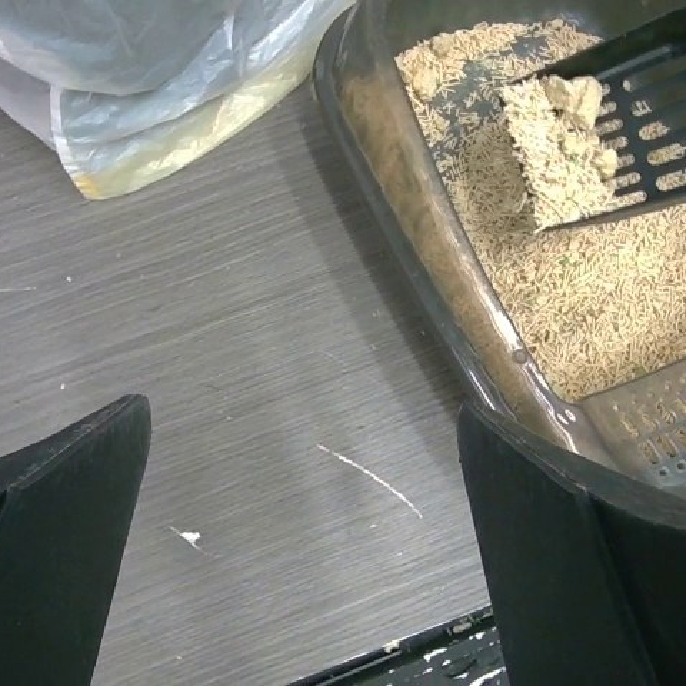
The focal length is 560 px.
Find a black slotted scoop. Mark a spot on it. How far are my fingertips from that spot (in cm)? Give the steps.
Where the fingertips would meet: pixel (302, 409), depth ≈ 14.9 cm
Black slotted scoop: pixel (679, 75), depth ≈ 29.0 cm
Ahead = object depth - fingertip depth = 29.0 - 14.9 = 14.1 cm
Right of the fingertips ≈ 19.5 cm
Down from the fingertips ≈ -15.9 cm
Straight-line distance = √(ahead² + right² + down²) = √(14.1² + 19.5² + (-15.9)²) = 28.8 cm
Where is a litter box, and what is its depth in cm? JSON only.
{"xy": [683, 428], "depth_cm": 28.3}
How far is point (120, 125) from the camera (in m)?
0.34
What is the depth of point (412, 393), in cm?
36.0
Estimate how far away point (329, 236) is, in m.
0.38
